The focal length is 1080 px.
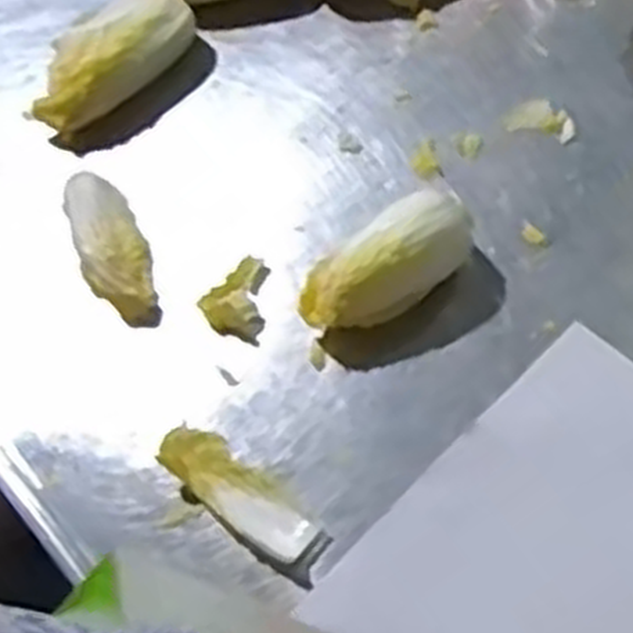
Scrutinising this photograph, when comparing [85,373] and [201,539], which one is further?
[85,373]

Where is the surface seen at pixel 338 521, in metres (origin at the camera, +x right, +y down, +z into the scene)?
(0.013, 0.120, 0.627)

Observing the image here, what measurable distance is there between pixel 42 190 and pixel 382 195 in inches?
9.29

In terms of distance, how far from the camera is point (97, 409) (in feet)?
2.269

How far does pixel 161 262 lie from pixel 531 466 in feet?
0.918

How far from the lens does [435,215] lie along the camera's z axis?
25.42 inches

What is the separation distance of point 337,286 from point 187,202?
0.157 m

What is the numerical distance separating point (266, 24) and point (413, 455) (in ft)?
1.203

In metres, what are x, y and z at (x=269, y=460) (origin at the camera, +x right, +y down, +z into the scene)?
(-0.028, 0.087, 0.653)

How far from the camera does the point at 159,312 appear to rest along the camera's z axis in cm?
70.8

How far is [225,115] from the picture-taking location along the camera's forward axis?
0.788 m

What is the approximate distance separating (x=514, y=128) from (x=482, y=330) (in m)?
0.152

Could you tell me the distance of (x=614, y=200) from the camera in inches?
27.52

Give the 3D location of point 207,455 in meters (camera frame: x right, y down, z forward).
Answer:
(-0.064, 0.083, 0.646)

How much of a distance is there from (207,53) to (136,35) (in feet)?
0.172

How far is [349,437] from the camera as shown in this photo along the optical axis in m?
0.651

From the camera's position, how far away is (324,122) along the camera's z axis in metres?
0.773

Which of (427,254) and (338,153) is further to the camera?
(338,153)

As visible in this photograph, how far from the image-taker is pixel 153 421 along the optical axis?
0.682 meters

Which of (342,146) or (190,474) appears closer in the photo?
(190,474)

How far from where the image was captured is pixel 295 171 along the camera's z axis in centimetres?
75.2
